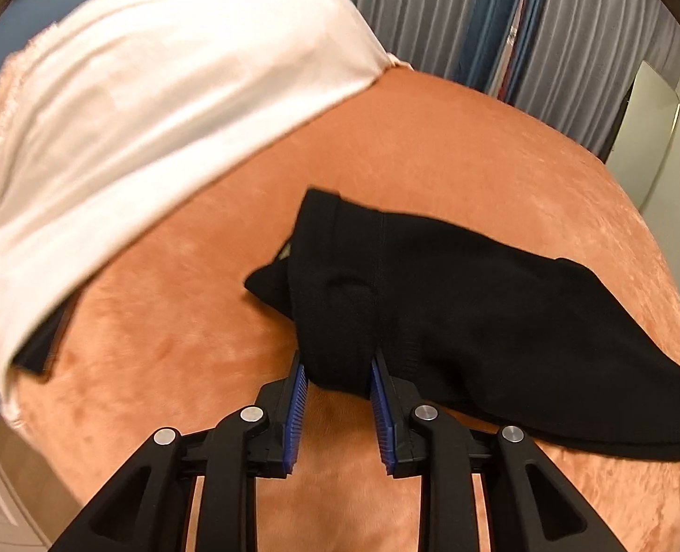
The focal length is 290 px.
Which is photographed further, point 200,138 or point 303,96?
point 303,96

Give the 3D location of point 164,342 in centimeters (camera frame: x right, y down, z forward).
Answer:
(-14.2, 5.3, 19.8)

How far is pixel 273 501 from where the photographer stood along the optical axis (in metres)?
0.139

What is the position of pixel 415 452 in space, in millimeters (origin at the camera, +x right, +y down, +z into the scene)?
(21, 48, 67)

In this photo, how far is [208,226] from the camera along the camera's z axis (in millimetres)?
289

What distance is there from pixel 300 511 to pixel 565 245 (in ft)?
1.650

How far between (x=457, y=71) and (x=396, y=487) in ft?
7.094

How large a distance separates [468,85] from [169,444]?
218.5cm

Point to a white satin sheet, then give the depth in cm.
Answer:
(147,127), 31.1 cm

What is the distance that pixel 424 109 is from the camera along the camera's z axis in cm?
69.4

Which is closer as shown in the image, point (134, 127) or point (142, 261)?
point (142, 261)

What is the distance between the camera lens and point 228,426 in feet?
0.236

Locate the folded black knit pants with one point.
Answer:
(452,319)

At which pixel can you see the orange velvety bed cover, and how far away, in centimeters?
(475,159), 50.5 centimeters

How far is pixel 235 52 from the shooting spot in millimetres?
377

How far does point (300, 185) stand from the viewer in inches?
14.06

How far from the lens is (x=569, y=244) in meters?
0.373

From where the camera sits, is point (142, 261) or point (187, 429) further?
point (142, 261)

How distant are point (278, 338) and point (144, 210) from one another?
22.6 centimetres

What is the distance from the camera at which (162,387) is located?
0.574 feet
